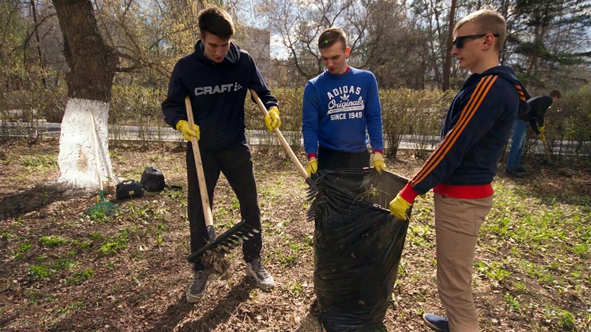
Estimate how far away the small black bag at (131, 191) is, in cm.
388.7
